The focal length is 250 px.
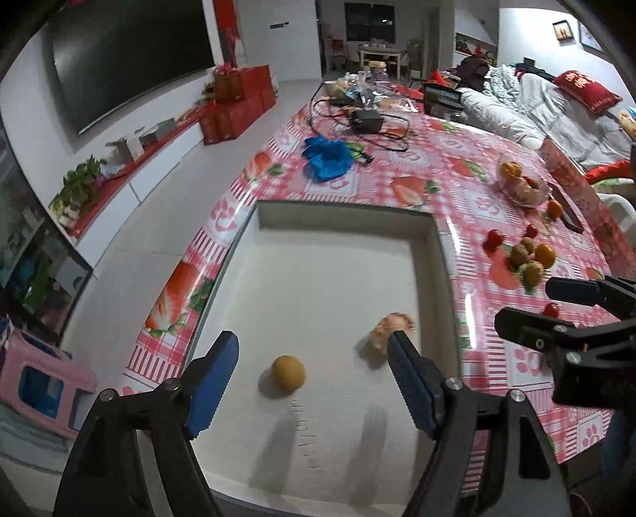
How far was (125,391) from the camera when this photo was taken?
14.7 cm

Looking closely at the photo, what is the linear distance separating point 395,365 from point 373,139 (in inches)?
18.57

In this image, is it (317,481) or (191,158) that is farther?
(191,158)

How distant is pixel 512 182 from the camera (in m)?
0.286

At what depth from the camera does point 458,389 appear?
0.066 m

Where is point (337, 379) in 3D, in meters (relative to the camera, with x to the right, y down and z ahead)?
(0.020, 0.085, 0.178)

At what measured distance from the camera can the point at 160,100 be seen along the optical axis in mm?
1409

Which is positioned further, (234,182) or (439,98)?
(439,98)

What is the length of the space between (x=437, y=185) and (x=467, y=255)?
144 millimetres

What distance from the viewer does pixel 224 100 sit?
1831 mm

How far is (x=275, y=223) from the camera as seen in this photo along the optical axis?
28.7 centimetres

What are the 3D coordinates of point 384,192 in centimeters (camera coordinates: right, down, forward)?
(10.2, -11.2, 32.3)

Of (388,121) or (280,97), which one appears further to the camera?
(280,97)

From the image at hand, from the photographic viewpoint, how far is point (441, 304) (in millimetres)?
198

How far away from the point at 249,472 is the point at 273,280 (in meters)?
0.180

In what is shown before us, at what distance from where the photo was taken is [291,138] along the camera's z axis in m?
0.437

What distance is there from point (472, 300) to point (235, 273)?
24.5 cm

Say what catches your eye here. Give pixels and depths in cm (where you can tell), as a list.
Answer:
- white tray (338, 247): 26.3 cm
- pink stool (40, 382)
- papery husked fruit (388, 328)
- round yellow fruit (289, 372): 16.5 cm
